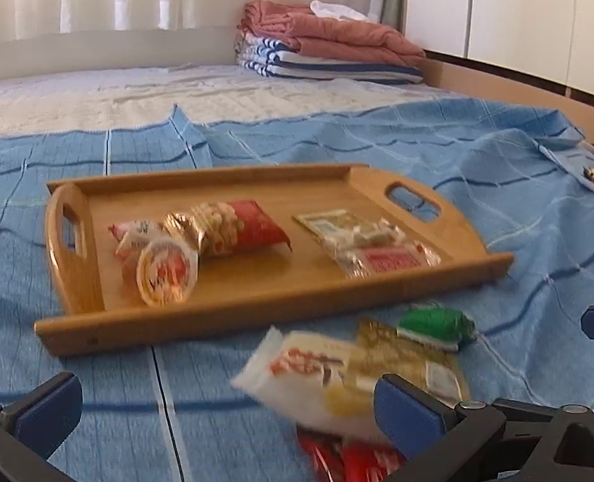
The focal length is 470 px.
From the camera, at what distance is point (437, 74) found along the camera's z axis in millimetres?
1534

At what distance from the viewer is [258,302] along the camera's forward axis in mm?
286

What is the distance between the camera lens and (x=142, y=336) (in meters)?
0.259

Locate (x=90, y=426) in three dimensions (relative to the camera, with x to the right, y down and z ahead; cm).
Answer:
(-10.0, 9.2, 20.3)

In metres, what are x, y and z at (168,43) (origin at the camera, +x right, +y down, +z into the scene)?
(-0.440, -0.714, 1.536)

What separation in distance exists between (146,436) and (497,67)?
4.715ft

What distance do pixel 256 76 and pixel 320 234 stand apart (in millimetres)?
1129

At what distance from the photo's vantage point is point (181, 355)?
263 mm

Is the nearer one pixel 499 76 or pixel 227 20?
pixel 499 76

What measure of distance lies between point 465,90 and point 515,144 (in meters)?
0.722

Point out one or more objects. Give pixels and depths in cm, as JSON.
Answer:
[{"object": "green packet", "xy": [433, 325], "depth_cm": 28.1}, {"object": "round jelly cup", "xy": [166, 270], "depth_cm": 28.4}, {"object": "white packet", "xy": [304, 371], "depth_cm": 20.0}, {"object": "red peanut packet", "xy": [234, 226], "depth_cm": 34.8}, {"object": "wooden tray", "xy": [234, 302], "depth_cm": 28.0}]

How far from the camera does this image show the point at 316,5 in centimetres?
157.6

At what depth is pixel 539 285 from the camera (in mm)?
357

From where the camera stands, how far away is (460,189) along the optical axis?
537mm

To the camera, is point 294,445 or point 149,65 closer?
point 294,445

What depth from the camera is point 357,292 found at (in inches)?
12.54

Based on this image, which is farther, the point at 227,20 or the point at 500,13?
the point at 227,20

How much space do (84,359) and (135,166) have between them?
34.4 cm
